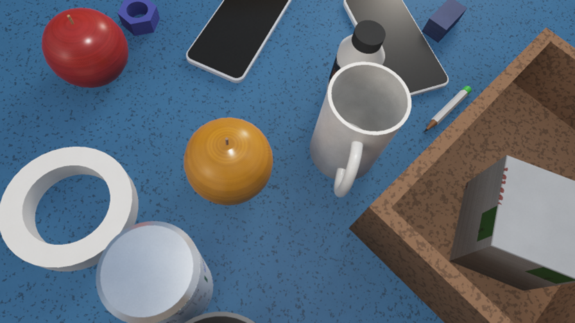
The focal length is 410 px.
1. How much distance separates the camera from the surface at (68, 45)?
Around 15.1 in.
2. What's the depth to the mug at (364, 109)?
Around 16.6 in.
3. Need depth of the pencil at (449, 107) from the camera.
Around 18.5 in.
